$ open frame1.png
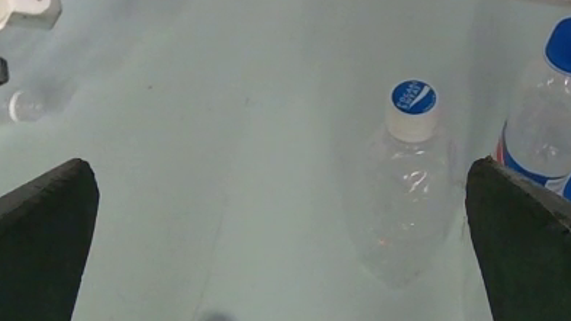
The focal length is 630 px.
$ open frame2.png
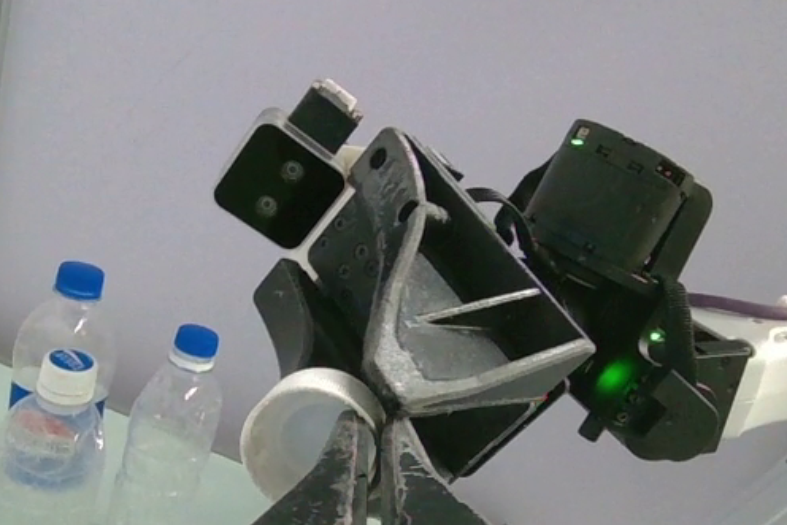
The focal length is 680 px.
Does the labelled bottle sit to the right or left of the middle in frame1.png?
right

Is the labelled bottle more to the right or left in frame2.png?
left

